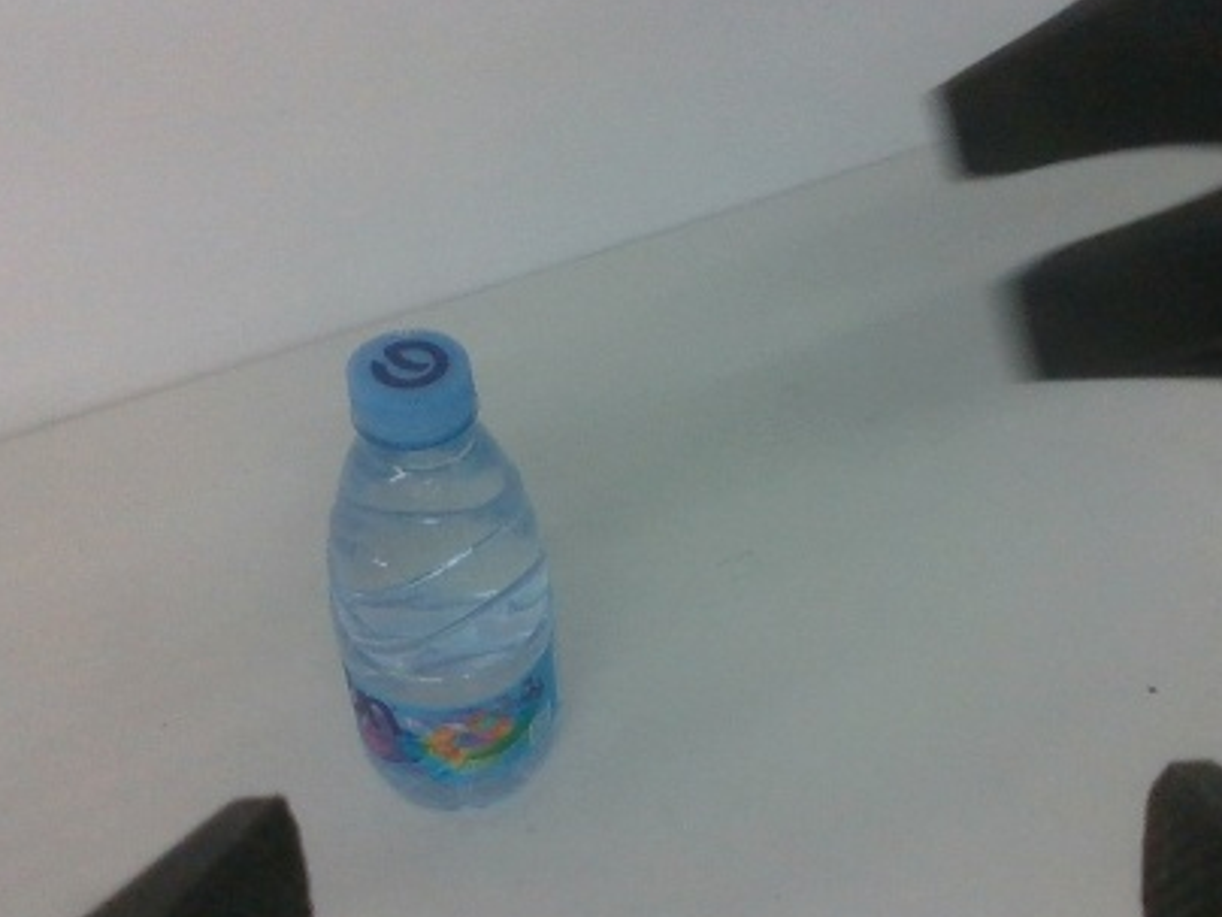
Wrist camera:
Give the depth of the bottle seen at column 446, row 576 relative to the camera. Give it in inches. About 14.9 in.
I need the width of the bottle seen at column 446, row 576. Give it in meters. About 0.062 m.
